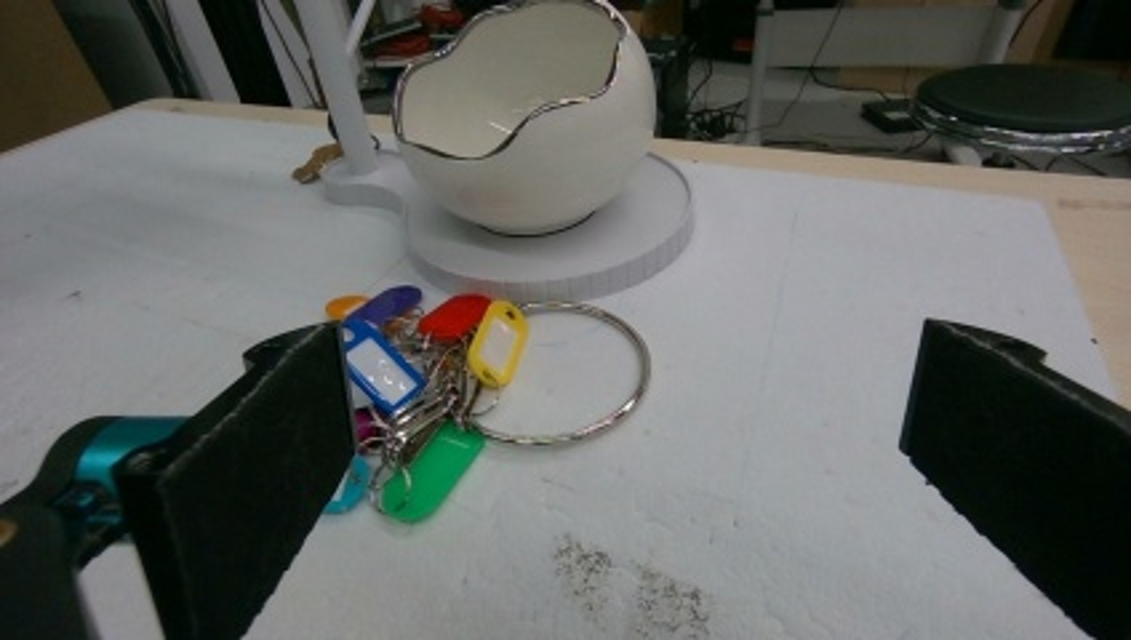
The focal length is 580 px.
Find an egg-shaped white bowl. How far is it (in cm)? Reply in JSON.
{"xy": [521, 148], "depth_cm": 24.8}
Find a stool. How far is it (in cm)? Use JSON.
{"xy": [996, 108], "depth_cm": 88.5}
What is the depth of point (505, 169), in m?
0.26
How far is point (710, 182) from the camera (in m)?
0.37
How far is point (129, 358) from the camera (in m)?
0.28
